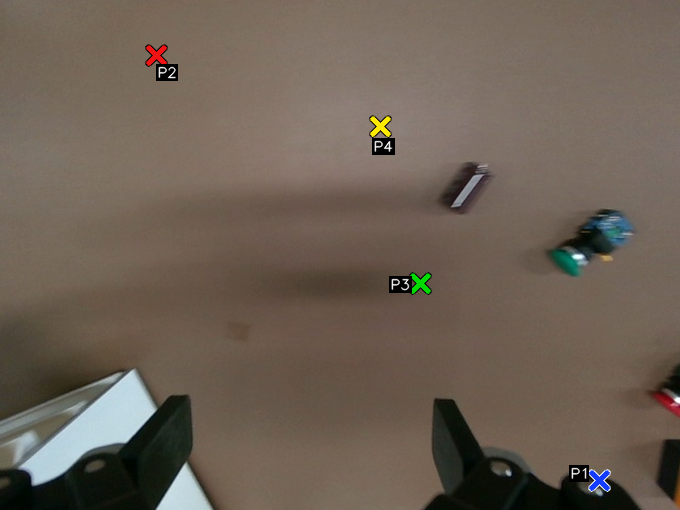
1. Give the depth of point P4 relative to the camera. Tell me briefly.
Around 0.446 m.
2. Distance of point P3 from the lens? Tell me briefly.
Roughly 0.486 m from the viewpoint.
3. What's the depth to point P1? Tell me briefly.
The camera is 0.096 m from point P1.
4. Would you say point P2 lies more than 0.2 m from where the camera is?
Yes.
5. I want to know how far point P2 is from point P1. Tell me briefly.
Roughly 0.507 m.
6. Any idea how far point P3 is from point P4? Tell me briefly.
They're about 0.183 m apart.
